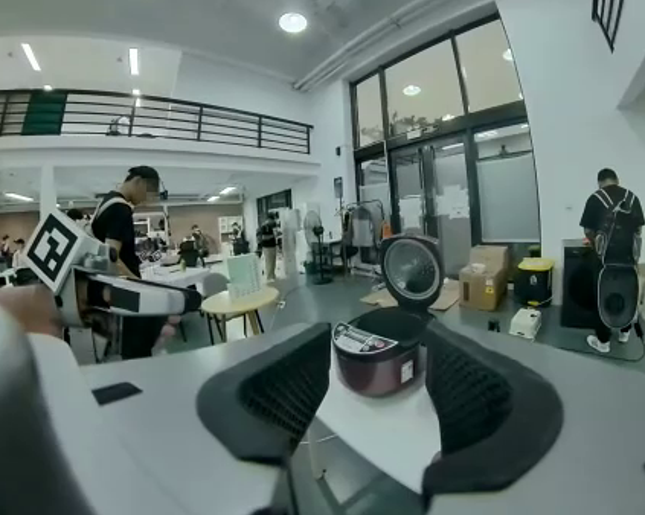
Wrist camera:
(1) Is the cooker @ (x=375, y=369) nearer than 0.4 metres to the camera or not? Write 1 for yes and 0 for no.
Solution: 0
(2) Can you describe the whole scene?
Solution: A black two-jaw gripper reaches toward an open rice cooker on a white table in a large, high-ceilinged room. At the left is another device with a black-and-white square marker, and several people stand or sit further back. Tall glass doors, cardboard boxes and an upper level with a railing are also visible.
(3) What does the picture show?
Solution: It shows a gripper's view of an open rice cooker on a white table in a busy indoor workspace.
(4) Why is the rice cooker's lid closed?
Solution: The rice cooker's lid is actually open, not closed.
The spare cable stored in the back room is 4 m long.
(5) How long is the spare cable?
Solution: 4 m
